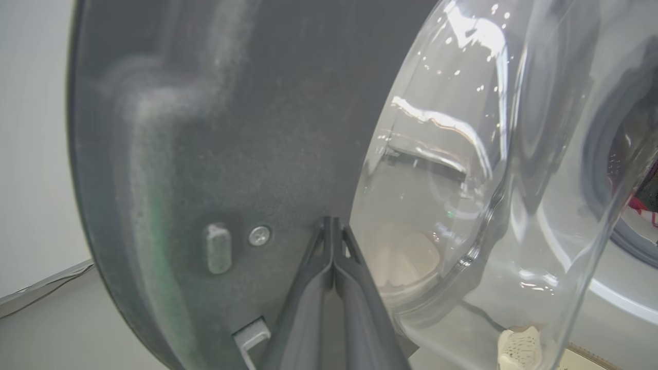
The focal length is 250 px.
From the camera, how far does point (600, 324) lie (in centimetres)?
37.5
